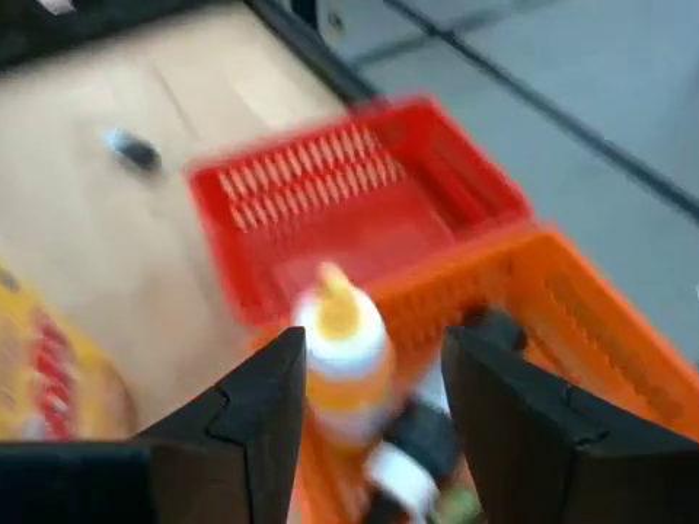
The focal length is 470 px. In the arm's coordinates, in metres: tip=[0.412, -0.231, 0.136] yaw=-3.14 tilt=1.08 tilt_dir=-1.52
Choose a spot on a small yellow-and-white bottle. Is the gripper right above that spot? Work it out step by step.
Small yellow-and-white bottle: at (340, 350)
Where the gripper would land: (376, 478)
Error right in the picture ≈ -0.009 m
Error up in the picture ≈ 0.016 m
Picture right, in the arm's axes = (cos(yaw), sin(yaw)) = (cos(-3.14), sin(-3.14)) = (-1.000, -0.002)
Picture up, in the arm's axes = (-sin(yaw), cos(yaw)) = (0.002, -1.000)
Move = error right · picture right + error up · picture up = -0.009 · (-1.000, -0.002) + 0.016 · (0.002, -1.000) = (0.009, -0.016) m
New position = tip + move = (0.412, -0.231) + (0.009, -0.016) = (0.421, -0.247) m
Length of the move = √(0.009² + (-0.016)²) = 0.018 m
Lined up (within 0.02 m)? 0.018 < 0.02, so yes
